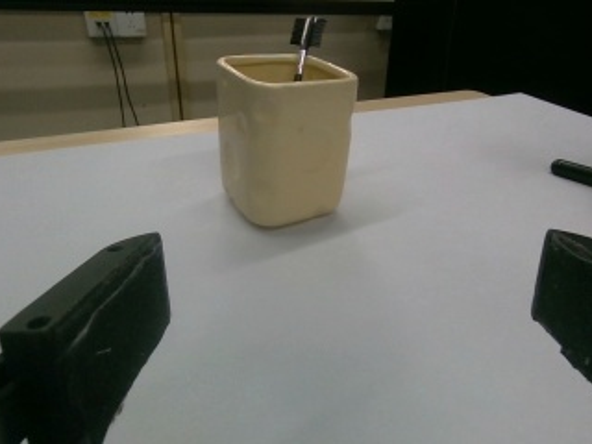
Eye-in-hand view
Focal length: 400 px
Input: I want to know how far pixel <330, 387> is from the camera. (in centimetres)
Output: ~19.5 centimetres
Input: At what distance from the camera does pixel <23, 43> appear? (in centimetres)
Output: ~117.0 centimetres
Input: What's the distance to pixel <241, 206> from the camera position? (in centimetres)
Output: ~30.3 centimetres
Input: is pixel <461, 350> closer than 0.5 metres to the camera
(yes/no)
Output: Yes
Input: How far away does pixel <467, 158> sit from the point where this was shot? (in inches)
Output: ~17.3 inches
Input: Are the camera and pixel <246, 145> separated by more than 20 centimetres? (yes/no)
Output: Yes
